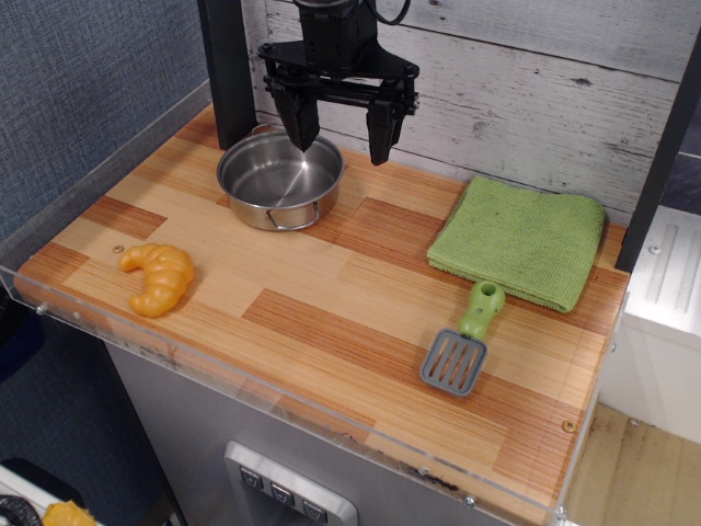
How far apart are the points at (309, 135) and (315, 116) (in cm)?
1.4
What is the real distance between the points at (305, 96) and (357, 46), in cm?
5.2
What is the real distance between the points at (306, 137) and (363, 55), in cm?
7.2
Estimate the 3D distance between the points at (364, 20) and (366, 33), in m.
0.009
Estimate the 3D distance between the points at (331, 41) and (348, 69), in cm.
1.9
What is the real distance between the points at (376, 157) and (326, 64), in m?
0.068
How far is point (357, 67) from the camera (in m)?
0.386
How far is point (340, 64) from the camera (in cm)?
38.1
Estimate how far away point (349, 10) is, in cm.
36.1
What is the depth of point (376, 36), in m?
0.406
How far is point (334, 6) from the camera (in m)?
0.348
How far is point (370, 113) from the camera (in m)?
0.395
